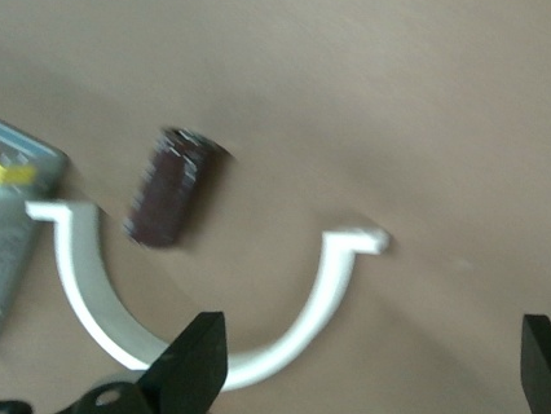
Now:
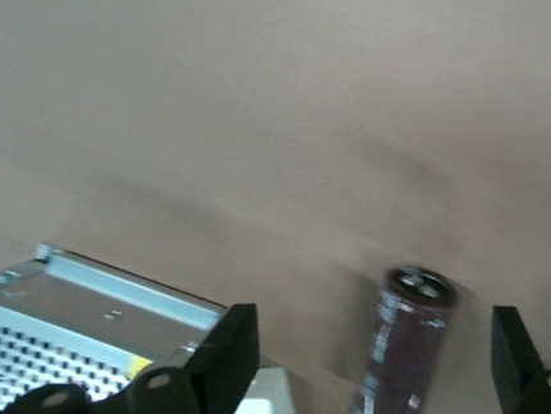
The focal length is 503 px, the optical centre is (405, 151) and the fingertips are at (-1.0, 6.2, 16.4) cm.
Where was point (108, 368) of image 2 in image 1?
out of view
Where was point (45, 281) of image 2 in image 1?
out of view
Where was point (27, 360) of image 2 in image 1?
out of view
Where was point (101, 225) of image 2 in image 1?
out of view
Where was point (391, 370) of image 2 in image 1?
[155, 190]
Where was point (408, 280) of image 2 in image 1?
[185, 134]
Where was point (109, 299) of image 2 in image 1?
out of view
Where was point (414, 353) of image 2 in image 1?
[175, 181]
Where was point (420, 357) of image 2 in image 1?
[179, 184]
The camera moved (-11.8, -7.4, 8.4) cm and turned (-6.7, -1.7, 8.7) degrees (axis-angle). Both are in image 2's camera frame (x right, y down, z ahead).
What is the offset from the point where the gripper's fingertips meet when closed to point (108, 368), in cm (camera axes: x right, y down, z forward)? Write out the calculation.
In image 1: out of view, so can't triangulate
Depth by eye: about 19.2 cm
Right of the camera: about -11.5 cm
Down from the camera: about 8.4 cm
Offset = (right, down, depth) - fingertips = (-11.5, 8.4, 19.2) - (-1.0, 6.2, 16.4) = (-10.5, 2.2, 2.8) cm
Would closing now pinch that exact spot? no
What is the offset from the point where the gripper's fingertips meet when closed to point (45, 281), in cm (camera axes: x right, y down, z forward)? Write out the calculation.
In image 1: out of view, so can't triangulate
Depth by eye: about 21.6 cm
Right of the camera = (x - centre x) * depth / focal length = (45 - 405) * 21.6 / 503 = -15.5 cm
Down from the camera = (y - centre y) * depth / focal length = (281 - 151) * 21.6 / 503 = 5.6 cm
Offset = (right, down, depth) - fingertips = (-15.5, 5.6, 21.6) - (-1.0, 6.2, 16.4) = (-14.5, -0.6, 5.2) cm
Would closing now pinch that exact spot? no
